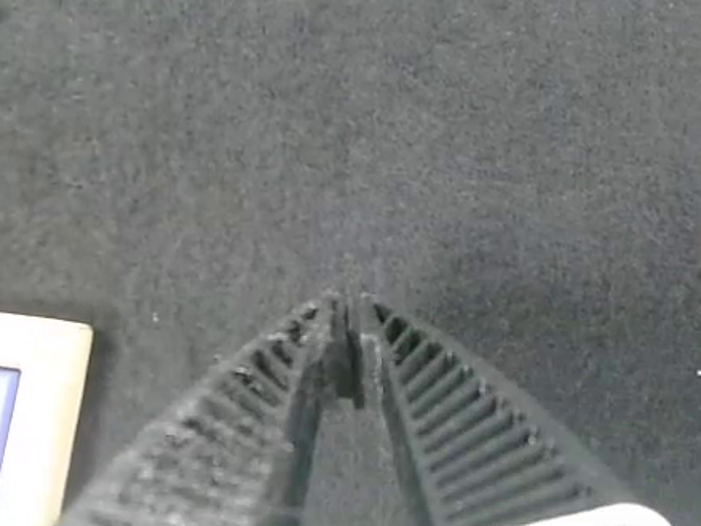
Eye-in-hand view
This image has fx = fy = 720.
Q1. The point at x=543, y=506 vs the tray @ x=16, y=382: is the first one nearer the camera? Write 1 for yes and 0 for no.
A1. 1

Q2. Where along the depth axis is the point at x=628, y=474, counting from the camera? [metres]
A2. 0.152 metres

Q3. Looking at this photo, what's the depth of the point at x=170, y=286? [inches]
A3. 6.5 inches

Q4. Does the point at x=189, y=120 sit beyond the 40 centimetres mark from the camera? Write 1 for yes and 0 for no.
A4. 0

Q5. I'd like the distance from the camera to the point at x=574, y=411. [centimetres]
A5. 15.4 centimetres

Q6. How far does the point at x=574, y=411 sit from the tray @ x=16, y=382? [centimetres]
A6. 11.8 centimetres

